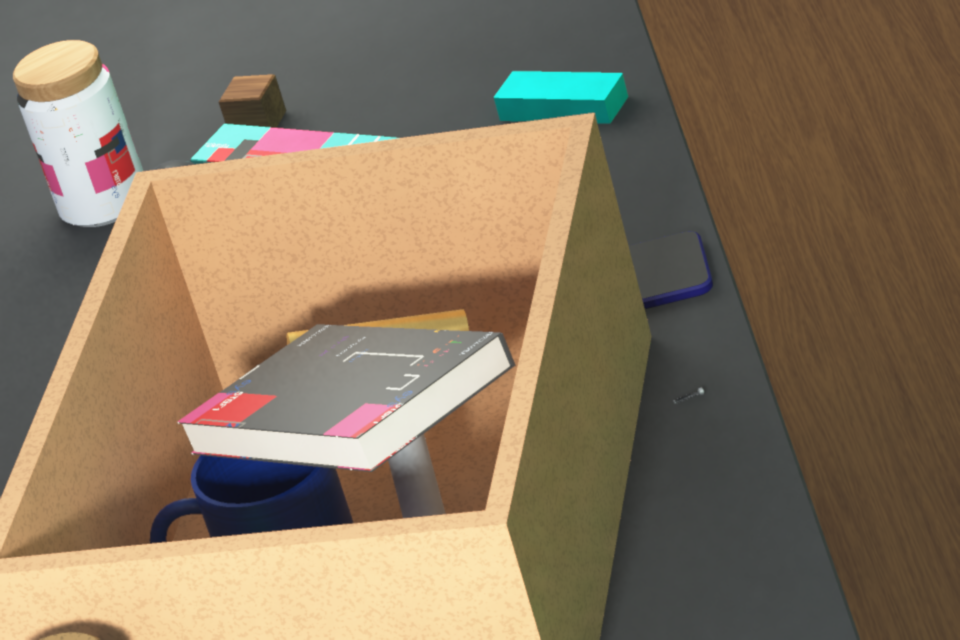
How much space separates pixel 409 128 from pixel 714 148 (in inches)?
46.42

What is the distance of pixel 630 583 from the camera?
190.1 centimetres

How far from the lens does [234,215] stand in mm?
2077

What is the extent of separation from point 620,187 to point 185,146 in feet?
1.226

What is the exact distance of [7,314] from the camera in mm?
2315

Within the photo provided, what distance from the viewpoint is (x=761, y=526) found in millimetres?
1915

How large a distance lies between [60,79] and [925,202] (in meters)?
1.278

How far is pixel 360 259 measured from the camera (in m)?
2.083

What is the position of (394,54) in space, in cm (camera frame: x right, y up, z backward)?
(-6.5, 20.2, -249.5)

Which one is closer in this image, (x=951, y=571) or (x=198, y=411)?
(x=198, y=411)

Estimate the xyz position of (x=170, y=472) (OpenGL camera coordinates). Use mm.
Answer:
(-193, -95, -2046)

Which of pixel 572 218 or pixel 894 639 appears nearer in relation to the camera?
pixel 572 218

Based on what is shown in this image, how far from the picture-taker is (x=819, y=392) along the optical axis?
3.126 m

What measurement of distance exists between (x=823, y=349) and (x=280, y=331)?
1.153 m

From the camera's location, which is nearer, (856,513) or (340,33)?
(340,33)

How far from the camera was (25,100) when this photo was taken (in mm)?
2340

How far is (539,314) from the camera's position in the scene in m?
1.841
